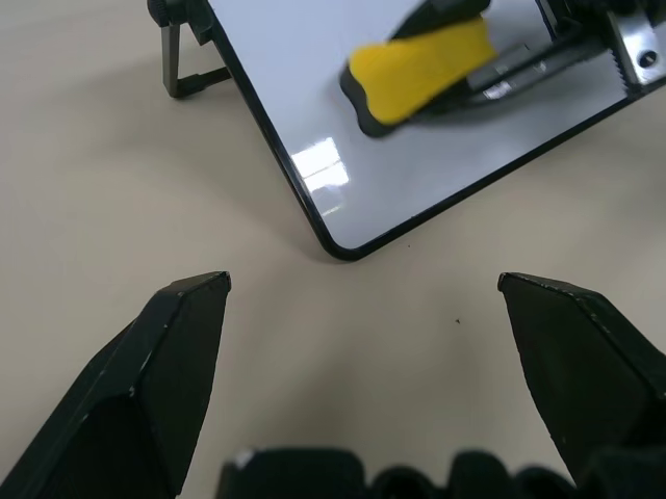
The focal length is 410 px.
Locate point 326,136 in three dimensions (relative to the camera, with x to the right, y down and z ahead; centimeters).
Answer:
(-0.3, -4.4, 15.7)

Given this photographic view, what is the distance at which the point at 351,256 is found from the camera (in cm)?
15.8

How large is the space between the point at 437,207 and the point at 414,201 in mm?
11

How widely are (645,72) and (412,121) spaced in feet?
0.288

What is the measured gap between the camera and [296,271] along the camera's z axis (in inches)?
6.22

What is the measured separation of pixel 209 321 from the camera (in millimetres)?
87

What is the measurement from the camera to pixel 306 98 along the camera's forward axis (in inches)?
6.11

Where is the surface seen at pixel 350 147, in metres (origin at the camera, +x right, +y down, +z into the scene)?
(0.007, -0.040, 0.159)

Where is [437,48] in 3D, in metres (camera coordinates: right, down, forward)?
(0.039, -0.076, 0.152)

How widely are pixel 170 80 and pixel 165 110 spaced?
1.6 centimetres

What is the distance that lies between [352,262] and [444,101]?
7.3 centimetres

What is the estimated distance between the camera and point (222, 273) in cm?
10.1

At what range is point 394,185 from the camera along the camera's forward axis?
164 millimetres

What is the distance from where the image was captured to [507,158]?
18.0 centimetres

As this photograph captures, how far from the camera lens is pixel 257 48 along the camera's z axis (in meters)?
0.150

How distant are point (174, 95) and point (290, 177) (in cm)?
8.9

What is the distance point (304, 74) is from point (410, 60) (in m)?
0.040

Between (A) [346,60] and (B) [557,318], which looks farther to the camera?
(A) [346,60]

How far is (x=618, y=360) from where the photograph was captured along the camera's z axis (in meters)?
0.063

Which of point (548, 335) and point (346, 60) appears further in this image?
point (346, 60)

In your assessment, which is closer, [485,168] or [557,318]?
[557,318]
